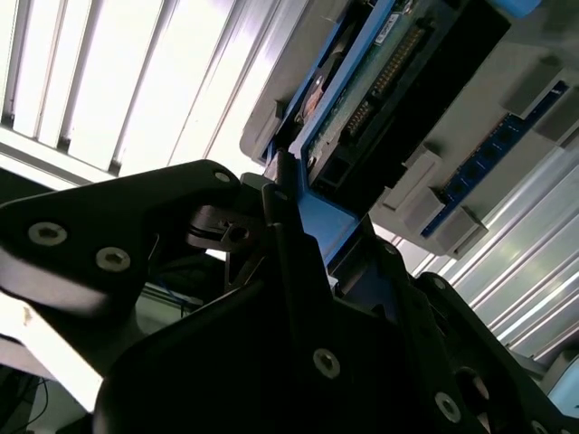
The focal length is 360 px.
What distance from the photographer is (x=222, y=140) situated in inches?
10.64

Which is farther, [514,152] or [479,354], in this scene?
[514,152]

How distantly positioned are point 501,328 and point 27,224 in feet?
1.416

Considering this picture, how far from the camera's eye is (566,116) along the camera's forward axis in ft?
0.795

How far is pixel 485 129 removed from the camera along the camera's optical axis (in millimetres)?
259

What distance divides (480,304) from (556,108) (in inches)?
7.78

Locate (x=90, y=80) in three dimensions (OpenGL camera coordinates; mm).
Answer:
(-138, 94, -247)

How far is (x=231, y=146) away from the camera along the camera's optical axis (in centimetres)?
27.3

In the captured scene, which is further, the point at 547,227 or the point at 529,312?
the point at 529,312

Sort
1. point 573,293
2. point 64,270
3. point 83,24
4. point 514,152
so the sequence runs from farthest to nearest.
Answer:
point 573,293 > point 514,152 > point 83,24 > point 64,270

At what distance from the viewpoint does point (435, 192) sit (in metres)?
0.280

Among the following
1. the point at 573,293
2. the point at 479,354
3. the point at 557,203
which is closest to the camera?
the point at 479,354

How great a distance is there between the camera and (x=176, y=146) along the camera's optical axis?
0.894 ft

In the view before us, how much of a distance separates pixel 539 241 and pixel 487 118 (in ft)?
0.460

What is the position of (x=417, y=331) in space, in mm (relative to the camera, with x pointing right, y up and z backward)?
(29, -27, -81)

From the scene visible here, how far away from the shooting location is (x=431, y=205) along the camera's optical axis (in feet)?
0.896

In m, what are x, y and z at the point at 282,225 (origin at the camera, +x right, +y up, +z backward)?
(-0.001, -0.003, -0.094)

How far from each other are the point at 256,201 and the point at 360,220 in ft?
0.127

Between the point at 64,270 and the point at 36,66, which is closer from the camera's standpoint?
the point at 64,270

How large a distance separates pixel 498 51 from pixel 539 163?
101 millimetres

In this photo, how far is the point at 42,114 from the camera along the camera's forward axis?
10.21 inches

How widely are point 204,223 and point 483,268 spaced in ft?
1.027

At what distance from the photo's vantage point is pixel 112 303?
6.3 cm
